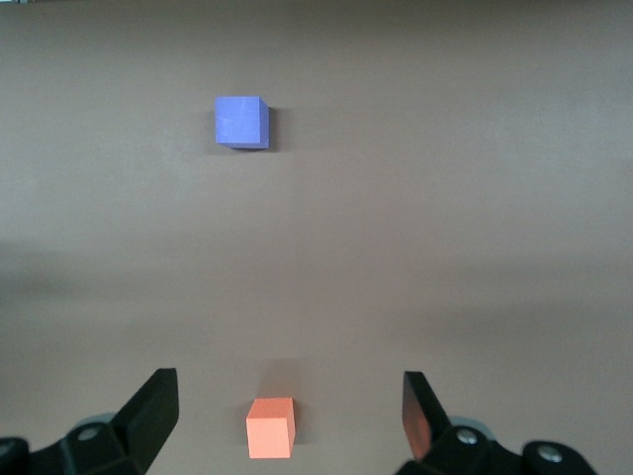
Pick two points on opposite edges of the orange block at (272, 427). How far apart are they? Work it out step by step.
True size: about 7.3 cm
Opposite edges: (246, 427), (295, 427)
Size in the image = 295 - 246 = 49 px
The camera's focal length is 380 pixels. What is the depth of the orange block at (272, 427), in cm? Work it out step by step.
Distance = focal length * true size / size in the image = 380 * 7.3 / 49 = 56.6 cm
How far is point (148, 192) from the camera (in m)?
0.58
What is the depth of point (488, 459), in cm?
9.8
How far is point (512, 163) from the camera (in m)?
0.54
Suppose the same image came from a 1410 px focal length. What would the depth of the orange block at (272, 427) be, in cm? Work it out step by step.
Distance = focal length * true size / size in the image = 1410 * 7.3 / 49 = 210.1 cm
